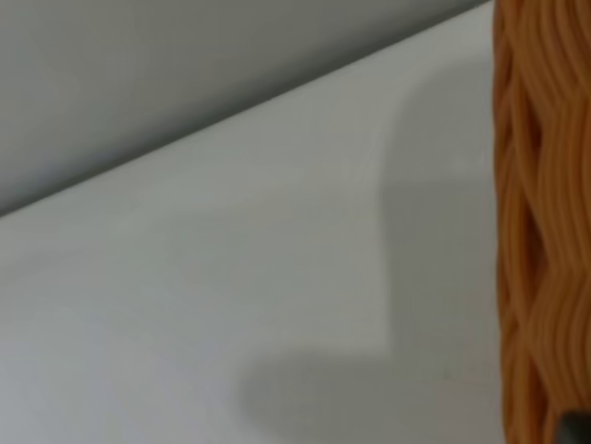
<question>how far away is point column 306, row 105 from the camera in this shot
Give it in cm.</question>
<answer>Somewhere near 36.6 cm.</answer>
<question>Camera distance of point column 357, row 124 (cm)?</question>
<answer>36.2 cm from the camera.</answer>
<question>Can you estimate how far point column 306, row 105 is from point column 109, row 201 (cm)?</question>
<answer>approx 8.9 cm</answer>
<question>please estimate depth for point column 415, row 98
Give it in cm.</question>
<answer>Roughly 36.2 cm.</answer>
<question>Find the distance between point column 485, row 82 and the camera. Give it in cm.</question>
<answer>Maybe 36.0 cm.</answer>
